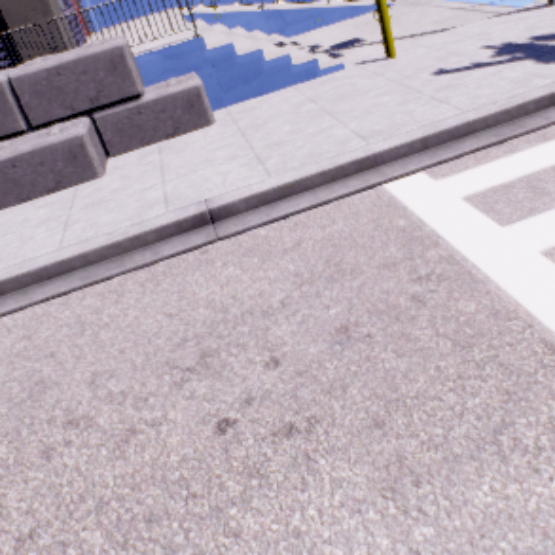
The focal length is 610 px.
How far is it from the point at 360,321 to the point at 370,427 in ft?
3.82

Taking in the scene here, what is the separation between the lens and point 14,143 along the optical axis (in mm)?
9695

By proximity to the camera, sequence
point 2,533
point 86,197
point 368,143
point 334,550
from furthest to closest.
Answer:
1. point 86,197
2. point 368,143
3. point 2,533
4. point 334,550

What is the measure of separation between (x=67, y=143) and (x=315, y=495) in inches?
291

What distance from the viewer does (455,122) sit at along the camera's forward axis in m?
7.52

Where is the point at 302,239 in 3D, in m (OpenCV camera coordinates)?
(0.28, -0.45, 6.58)

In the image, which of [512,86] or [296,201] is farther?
[512,86]

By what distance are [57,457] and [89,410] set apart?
1.54 ft

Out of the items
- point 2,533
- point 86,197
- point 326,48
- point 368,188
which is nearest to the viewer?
point 2,533

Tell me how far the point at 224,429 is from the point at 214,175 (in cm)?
462

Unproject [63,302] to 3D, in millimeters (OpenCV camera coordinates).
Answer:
(-2362, 229, 6876)

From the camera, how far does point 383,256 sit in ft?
19.1

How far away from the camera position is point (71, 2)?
1593 cm

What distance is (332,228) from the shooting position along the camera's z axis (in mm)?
6611

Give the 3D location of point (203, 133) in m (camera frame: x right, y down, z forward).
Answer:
(-1.27, -2.54, 10.34)

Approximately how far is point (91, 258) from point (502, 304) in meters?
4.74

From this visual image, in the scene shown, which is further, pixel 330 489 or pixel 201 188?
pixel 201 188

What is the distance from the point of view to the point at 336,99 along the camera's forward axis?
9.97 meters

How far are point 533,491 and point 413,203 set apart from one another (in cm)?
376

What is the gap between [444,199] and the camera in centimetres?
646

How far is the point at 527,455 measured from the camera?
3573 millimetres

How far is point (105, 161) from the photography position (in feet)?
33.4

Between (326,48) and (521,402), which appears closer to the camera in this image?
(521,402)
